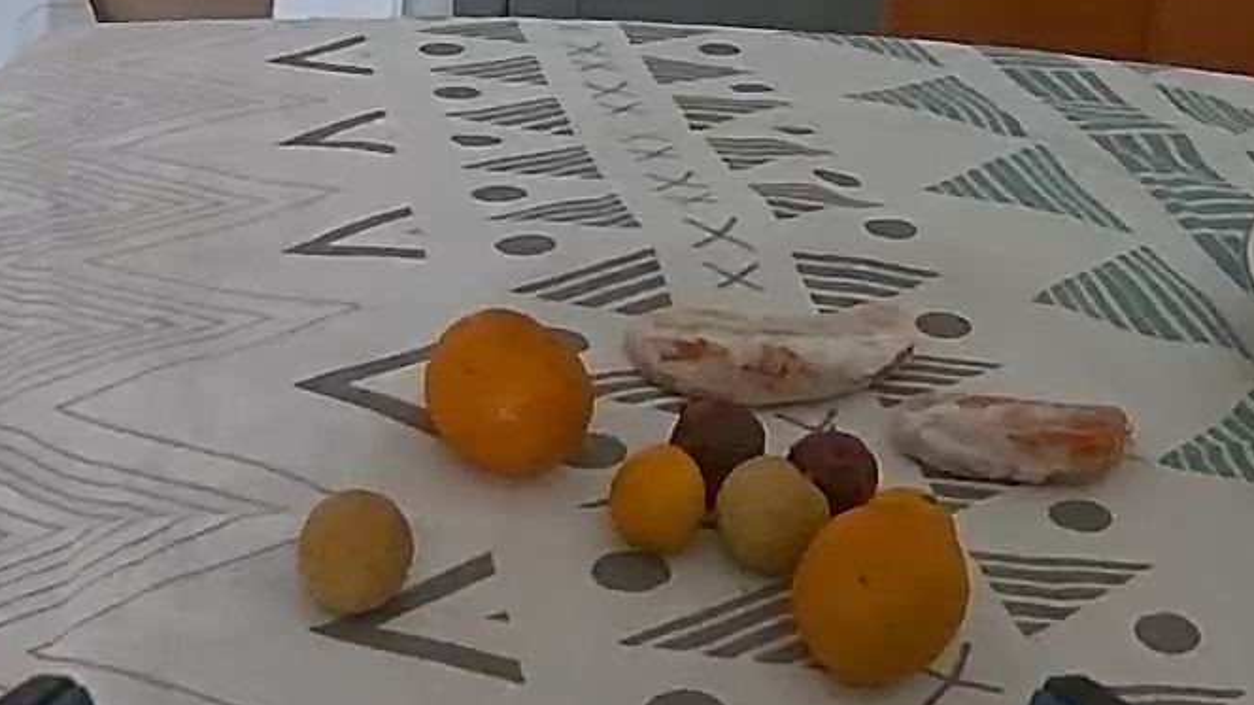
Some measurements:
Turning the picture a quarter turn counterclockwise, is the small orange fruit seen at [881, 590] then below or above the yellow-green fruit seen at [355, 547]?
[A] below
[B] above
[B] above
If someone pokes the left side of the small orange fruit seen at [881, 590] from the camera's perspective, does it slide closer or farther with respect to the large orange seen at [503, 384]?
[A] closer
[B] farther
[B] farther
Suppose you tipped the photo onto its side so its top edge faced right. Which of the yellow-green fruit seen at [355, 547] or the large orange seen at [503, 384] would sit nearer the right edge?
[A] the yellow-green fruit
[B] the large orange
[B] the large orange
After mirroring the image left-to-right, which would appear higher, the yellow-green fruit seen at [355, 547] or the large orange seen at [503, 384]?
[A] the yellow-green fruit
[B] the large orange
[B] the large orange
